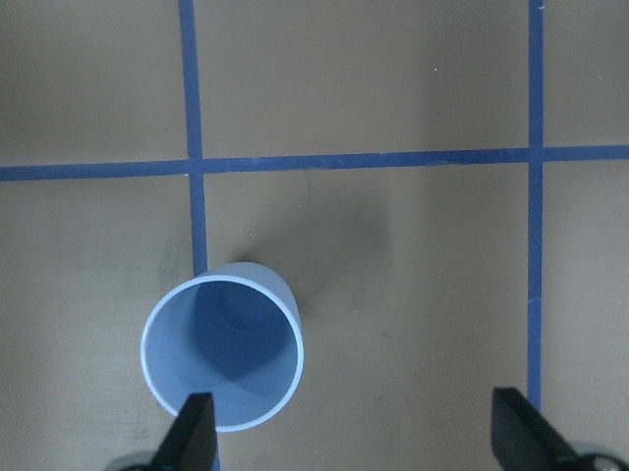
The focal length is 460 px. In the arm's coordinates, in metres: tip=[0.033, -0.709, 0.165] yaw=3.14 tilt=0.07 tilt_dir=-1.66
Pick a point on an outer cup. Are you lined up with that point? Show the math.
Outer cup: at (221, 336)
Where the gripper would land: (332, 307)
Gap right in the picture ≈ -0.076 m
Gap up in the picture ≈ -0.013 m
Picture right, in the arm's axes = (cos(yaw), sin(yaw)) = (cos(3.14), sin(3.14)) = (-1.000, 0.002)
Picture up, in the arm's axes = (-sin(yaw), cos(yaw)) = (-0.002, -1.000)
Move = gap right × picture right + gap up × picture up = -0.076 × (-1.000, 0.002) + (-0.013) × (-0.002, -1.000) = (0.076, 0.013) m
Target = tip + move = (0.033, -0.709) + (0.076, 0.013) = (0.109, -0.696) m
Distance to move = √(0.076² + 0.013²) = 0.077 m
Lined up (within 0.02 m)? 0.077 ≥ 0.02, so no
